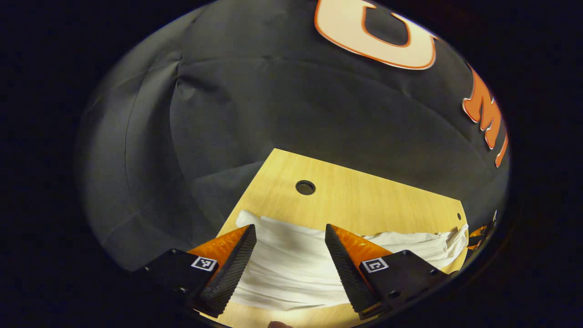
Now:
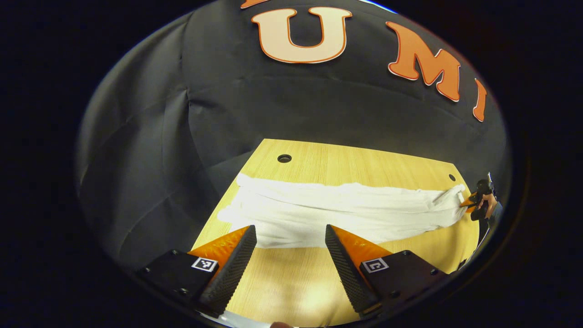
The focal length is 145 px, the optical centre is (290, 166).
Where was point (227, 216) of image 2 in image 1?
hidden
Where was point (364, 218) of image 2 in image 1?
hidden
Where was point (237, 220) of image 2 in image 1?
hidden
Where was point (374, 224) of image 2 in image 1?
hidden
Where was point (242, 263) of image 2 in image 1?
on the gripper
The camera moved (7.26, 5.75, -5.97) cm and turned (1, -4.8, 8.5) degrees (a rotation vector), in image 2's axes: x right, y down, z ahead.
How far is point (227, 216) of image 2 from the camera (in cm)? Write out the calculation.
In image 1: hidden, so can't triangulate
Depth ~ 30.6 cm
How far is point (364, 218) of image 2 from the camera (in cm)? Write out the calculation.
In image 1: hidden, so can't triangulate
Depth ~ 27.9 cm
